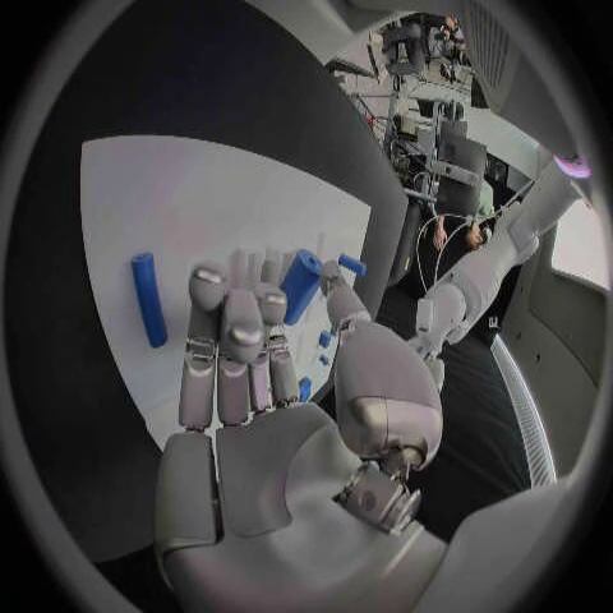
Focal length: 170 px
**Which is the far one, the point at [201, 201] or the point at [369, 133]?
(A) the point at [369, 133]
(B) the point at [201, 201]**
(A)

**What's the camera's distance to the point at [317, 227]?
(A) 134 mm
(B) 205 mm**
(B)

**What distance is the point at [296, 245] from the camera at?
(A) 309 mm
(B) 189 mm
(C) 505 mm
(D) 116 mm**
(B)

